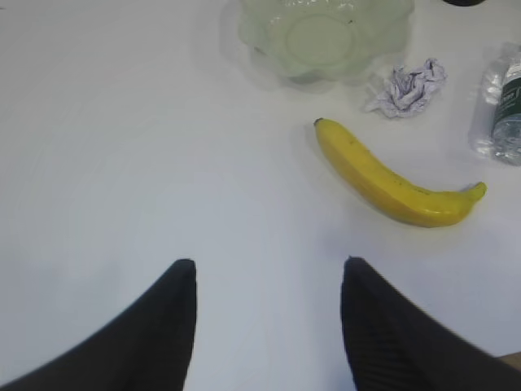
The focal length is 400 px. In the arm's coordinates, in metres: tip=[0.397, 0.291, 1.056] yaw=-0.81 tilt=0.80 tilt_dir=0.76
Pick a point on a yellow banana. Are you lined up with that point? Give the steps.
Yellow banana: at (411, 204)
Where the gripper would land if lowered vertically: (264, 341)
Offset right in the picture ≈ 0.147 m
Offset up in the picture ≈ 0.127 m
Picture right, in the arm's axes = (cos(yaw), sin(yaw)) = (cos(-0.81), sin(-0.81)) = (0.689, -0.724)
Picture up, in the arm's axes = (-sin(yaw), cos(yaw)) = (0.724, 0.689)
Move = offset right · picture right + offset up · picture up = 0.147 · (0.689, -0.724) + 0.127 · (0.724, 0.689) = (0.193, -0.019) m
New position = tip + move = (0.397, 0.291) + (0.193, -0.019) = (0.590, 0.272) m
Length of the move = √(0.193² + (-0.019)²) = 0.194 m
Lined up (within 0.02 m)? 0.194 ≥ 0.02, so no
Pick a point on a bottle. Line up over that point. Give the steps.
Bottle: at (507, 121)
Where the gripper would land if lowered vertically: (264, 341)
Offset right in the picture ≈ 0.259 m
Offset up in the picture ≈ 0.219 m
Picture right, in the arm's axes = (cos(yaw), sin(yaw)) = (cos(-0.81), sin(-0.81)) = (0.689, -0.724)
Picture up, in the arm's axes = (-sin(yaw), cos(yaw)) = (0.724, 0.689)
Move = offset right · picture right + offset up · picture up = 0.259 · (0.689, -0.724) + 0.219 · (0.724, 0.689) = (0.337, -0.037) m
New position = tip + move = (0.397, 0.291) + (0.337, -0.037) = (0.734, 0.254) m
Length of the move = √(0.337² + (-0.037)²) = 0.339 m
Lined up before moving (within 0.02 m)? 0.339 ≥ 0.02, so no
